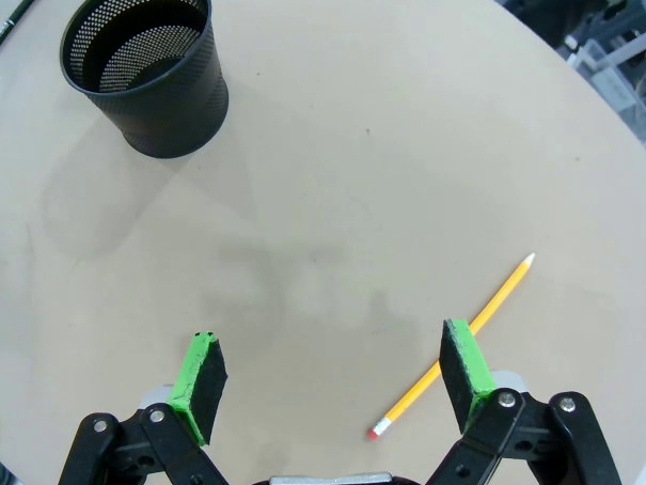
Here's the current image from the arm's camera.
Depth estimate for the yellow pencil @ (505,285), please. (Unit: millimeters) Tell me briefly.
Estimated at 258 mm.

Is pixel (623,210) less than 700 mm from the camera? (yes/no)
yes

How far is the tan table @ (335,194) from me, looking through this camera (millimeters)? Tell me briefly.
Somewhere near 255 mm.

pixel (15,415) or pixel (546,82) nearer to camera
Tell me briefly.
Closer: pixel (15,415)

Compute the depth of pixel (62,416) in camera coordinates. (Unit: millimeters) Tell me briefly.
Close to 215 mm.

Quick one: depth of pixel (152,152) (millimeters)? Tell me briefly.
That's 231 mm.

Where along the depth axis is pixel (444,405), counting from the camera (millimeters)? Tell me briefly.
Somewhere near 251 mm.

